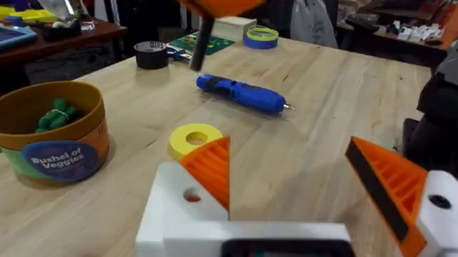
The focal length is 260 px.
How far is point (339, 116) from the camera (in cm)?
53.8
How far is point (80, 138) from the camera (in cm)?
32.6
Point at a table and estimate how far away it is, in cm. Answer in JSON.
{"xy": [336, 93], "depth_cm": 62.5}
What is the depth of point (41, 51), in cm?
106.8
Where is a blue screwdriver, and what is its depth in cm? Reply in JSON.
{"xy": [243, 93], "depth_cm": 53.4}
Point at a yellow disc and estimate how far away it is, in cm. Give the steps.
Pixel: (195, 137)
Edge pixels: (168, 149), (212, 125)
Span in the image = √((212 - 168)² + (149 - 125)²) = 50 px
Real span ≈ 8.9 cm
Distance = focal length × real span / span in the image = 260 × 8.9 / 50 = 46.3 cm
